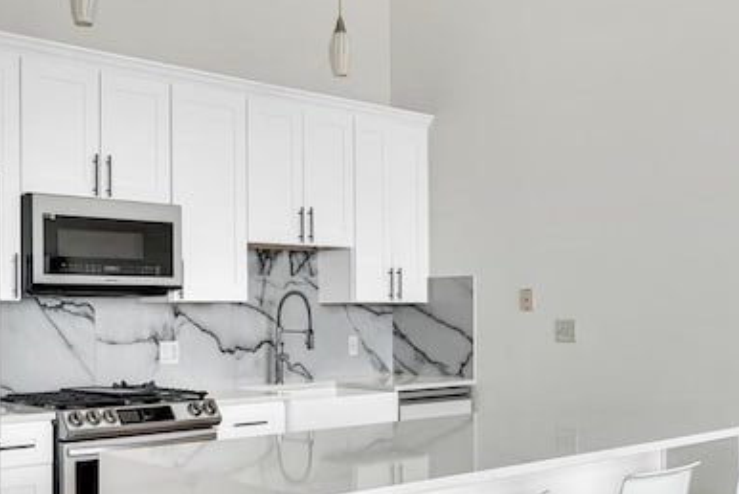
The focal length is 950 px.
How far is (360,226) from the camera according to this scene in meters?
5.30

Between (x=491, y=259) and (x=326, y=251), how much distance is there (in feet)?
3.03

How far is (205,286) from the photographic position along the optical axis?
14.8ft

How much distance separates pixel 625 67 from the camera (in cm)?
479

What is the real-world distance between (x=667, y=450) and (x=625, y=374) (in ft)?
4.73

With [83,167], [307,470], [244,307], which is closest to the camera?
[307,470]

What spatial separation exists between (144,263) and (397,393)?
1514mm

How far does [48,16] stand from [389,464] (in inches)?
124

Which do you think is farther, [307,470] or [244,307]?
[244,307]

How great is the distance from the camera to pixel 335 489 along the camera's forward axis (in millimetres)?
1919

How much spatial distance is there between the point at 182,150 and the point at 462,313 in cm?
194

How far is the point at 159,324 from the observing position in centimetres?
466

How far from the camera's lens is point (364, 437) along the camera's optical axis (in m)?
2.67

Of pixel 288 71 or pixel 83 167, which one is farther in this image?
pixel 288 71

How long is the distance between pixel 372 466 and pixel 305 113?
312 centimetres

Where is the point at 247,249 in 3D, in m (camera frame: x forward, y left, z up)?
(5.02, 0.65, -0.02)

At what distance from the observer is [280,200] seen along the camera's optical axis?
4893 millimetres

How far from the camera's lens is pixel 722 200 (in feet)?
14.5

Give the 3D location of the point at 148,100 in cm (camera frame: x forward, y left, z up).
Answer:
(432, 101, 67)

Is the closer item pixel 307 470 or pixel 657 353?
pixel 307 470

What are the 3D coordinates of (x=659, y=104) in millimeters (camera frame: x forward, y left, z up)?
(4655, -1369, 670)

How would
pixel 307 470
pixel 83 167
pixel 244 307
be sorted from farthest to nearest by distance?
pixel 244 307 > pixel 83 167 > pixel 307 470

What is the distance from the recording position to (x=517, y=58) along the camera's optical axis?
17.3ft
